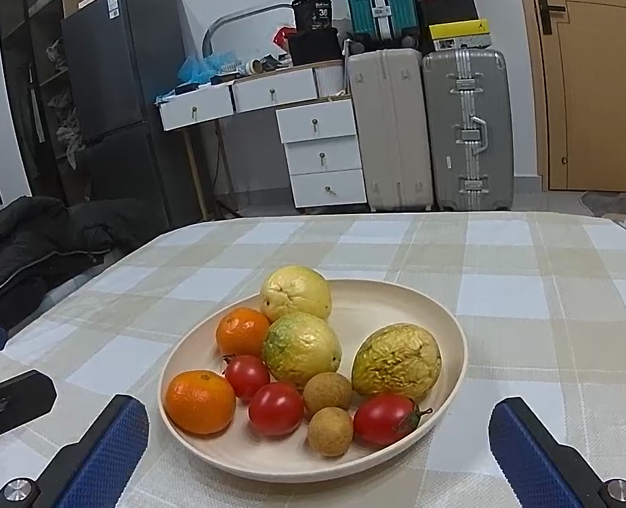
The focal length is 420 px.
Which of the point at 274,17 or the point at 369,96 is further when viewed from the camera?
the point at 274,17

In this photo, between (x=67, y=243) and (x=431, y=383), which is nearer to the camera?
(x=431, y=383)

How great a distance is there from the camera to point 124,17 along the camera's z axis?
1.76m

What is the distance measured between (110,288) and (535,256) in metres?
0.49

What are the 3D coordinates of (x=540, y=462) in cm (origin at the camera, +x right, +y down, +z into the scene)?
(5.0, 4.5, 7.3)

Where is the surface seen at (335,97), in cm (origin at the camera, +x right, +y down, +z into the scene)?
(9.5, -67.7, 170.2)

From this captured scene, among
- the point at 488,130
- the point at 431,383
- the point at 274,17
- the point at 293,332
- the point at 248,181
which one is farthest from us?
the point at 248,181

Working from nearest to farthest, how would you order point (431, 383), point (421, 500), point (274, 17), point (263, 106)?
point (421, 500) → point (431, 383) → point (263, 106) → point (274, 17)

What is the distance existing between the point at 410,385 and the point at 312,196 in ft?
5.74

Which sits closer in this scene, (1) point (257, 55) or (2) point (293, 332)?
(2) point (293, 332)

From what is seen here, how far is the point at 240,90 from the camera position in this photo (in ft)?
5.85

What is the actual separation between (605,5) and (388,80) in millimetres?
1335

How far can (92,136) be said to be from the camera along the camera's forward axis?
2.13 metres

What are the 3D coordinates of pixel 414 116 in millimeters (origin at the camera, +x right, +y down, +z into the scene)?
(416, -574, 1619)

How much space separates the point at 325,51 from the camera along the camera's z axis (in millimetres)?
1689

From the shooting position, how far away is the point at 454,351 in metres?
0.24

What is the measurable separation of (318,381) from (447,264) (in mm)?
225

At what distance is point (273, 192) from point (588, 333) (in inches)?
87.42

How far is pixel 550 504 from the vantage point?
6.5cm

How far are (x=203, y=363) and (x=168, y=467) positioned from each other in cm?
9.2

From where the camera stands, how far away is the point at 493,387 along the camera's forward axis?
0.748ft

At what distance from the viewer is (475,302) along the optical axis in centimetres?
32.3

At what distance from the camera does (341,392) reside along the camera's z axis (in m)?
0.22
